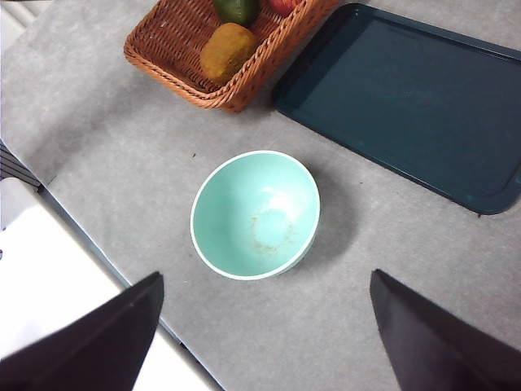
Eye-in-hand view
Direction to move the gripper sideways, away from the dark tray at pixel 418,97: left.
Side of the gripper the teal bowl at pixel 256,209 is on (as seen in the image): left
the on-screen vertical direction for getting the dark tray at pixel 418,97 to the teal bowl at pixel 256,209 is down
